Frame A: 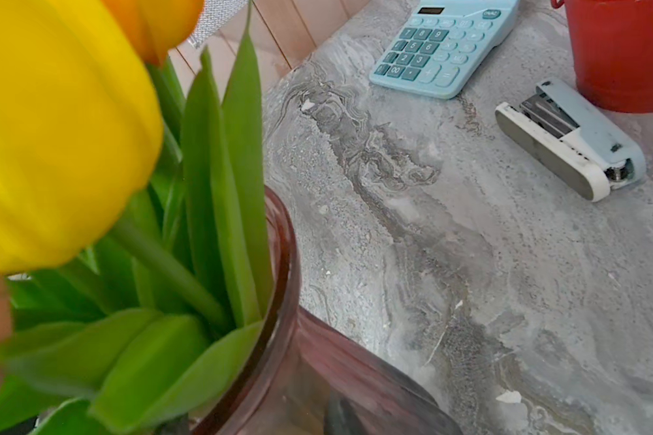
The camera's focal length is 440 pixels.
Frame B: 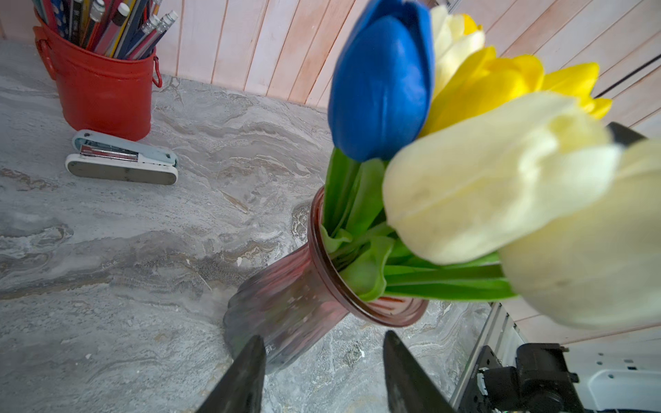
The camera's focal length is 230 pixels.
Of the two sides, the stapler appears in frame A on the right.
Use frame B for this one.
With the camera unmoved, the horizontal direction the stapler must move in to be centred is right.
